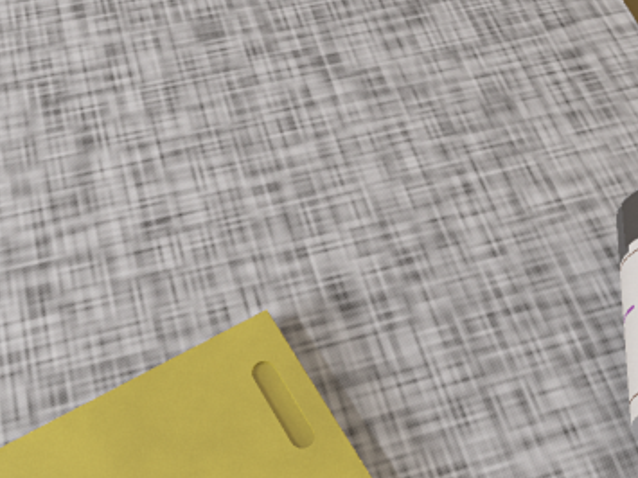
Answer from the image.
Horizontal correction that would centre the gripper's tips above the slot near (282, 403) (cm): 9
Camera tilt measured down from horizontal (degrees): 60
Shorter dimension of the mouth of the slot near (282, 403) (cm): 1
